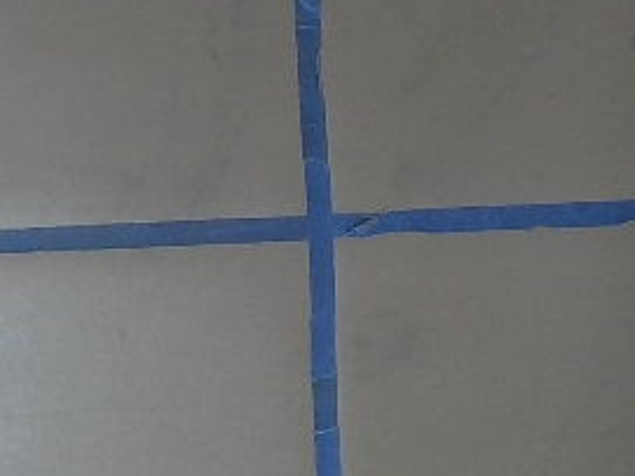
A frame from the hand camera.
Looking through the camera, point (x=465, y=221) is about 0.435 meters away.
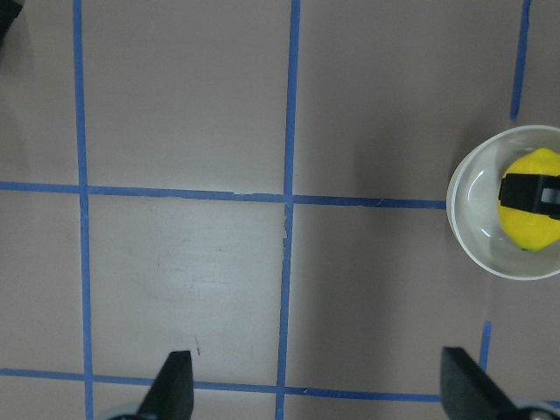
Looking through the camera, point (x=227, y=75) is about 0.451 meters away.
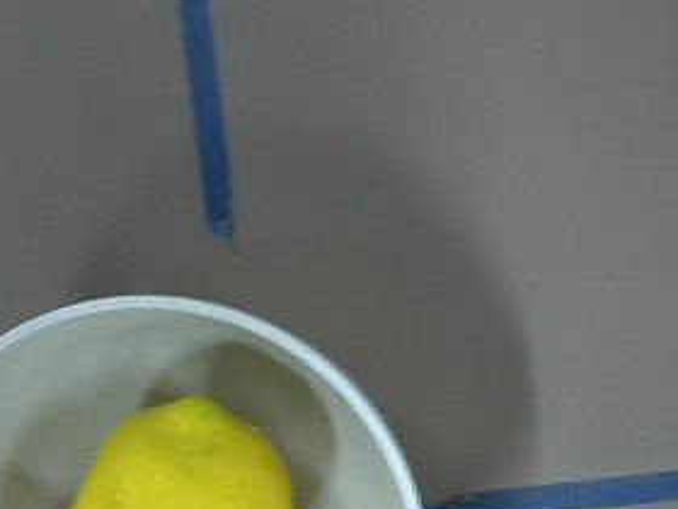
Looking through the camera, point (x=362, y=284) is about 0.367 meters away.
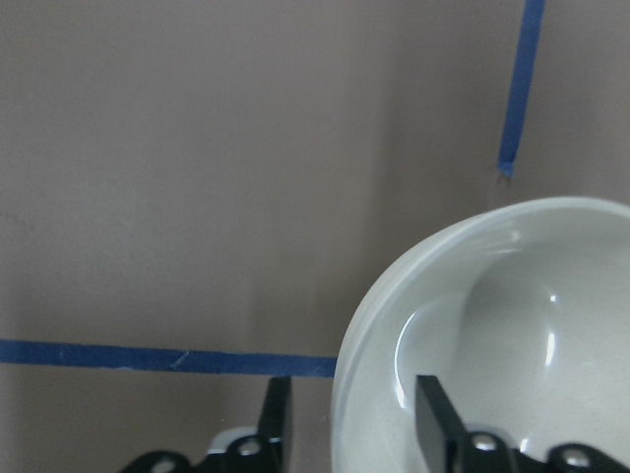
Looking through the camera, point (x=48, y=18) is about 0.190 meters away.
